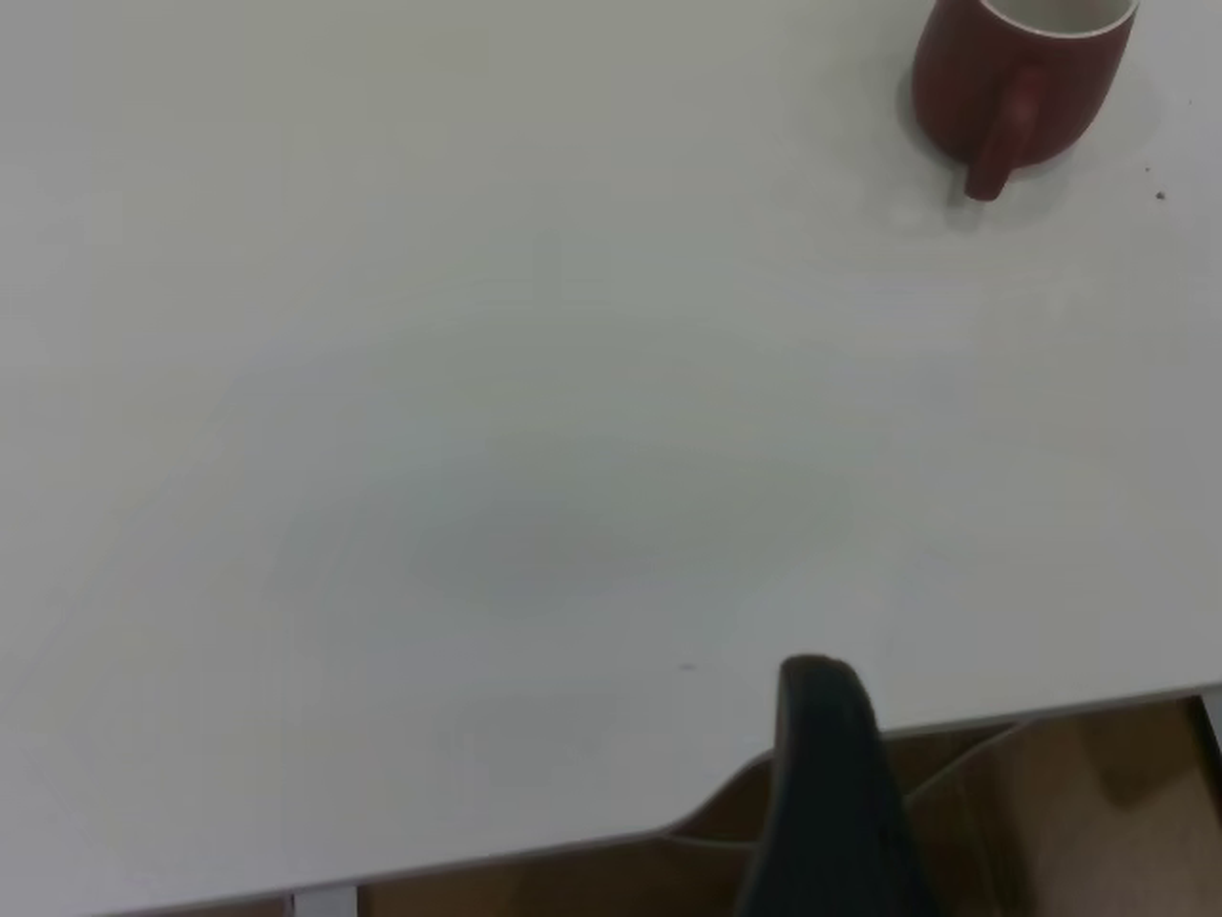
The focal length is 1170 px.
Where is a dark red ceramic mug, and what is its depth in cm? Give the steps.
Pixel: (1012, 75)
Opposite edges: (913, 100), (1102, 100)
Apparent span = 1102 - 913 = 189 px
Actual span ~ 8.7 cm
Distance from the camera = focal length * actual span / apparent span = 1170 * 8.7 / 189 = 53.9 cm
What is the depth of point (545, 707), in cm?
45.9
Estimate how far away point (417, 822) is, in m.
0.440
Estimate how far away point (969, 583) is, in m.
0.485
